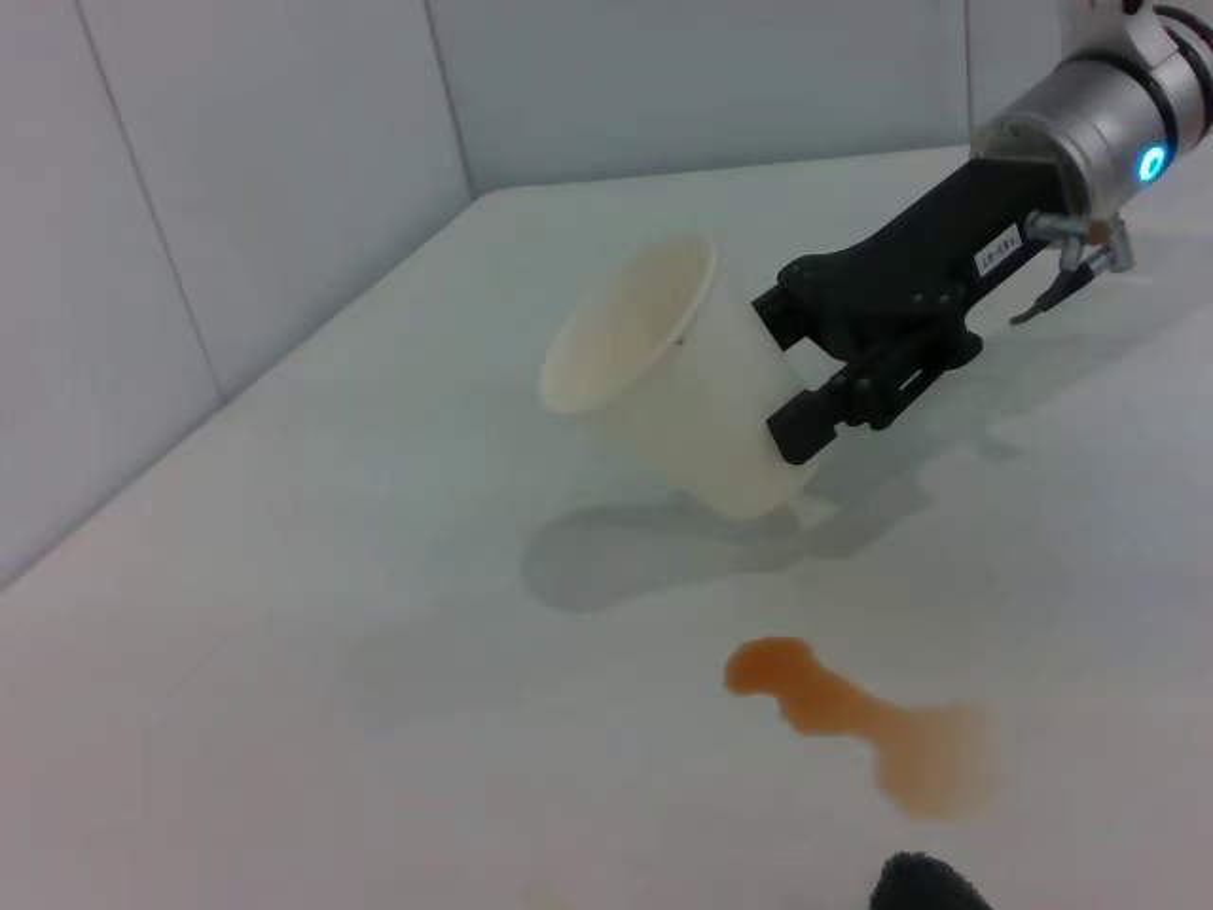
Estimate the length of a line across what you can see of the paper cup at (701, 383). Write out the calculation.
Actual size ≈ 6.3 cm
Endpoints: (614, 439), (771, 339)
Apparent size = sqrt((771 - 614)^2 + (439 - 339)^2) = 186 px
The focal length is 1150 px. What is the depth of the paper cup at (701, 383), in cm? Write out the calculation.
Depth = focal length * actual size / apparent size = 1150 * 6.3 / 186 = 39.0 cm
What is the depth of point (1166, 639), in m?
0.351
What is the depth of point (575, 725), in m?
0.355
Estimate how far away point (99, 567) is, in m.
0.485
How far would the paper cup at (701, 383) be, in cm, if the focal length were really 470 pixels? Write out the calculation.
Depth = focal length * actual size / apparent size = 470 * 6.3 / 186 = 15.9 cm
